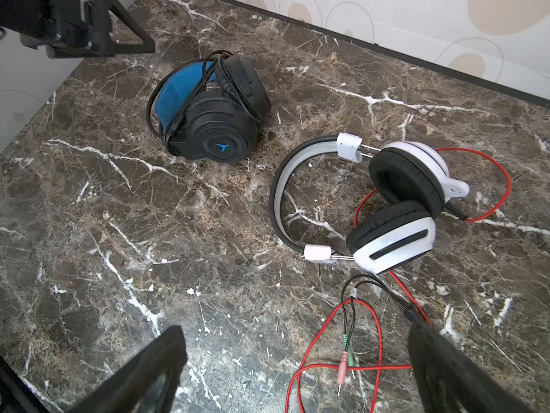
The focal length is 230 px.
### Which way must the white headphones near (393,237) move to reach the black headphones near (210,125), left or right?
left

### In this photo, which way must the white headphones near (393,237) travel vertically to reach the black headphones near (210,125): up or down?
up

